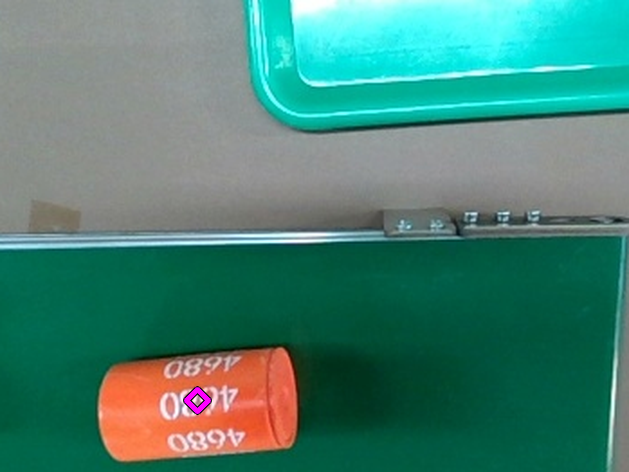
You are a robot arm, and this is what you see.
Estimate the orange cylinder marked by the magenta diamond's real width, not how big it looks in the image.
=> 4.4 centimetres
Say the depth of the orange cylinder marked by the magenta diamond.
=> 30.1 centimetres
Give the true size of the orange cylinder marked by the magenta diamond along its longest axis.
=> 8.9 centimetres
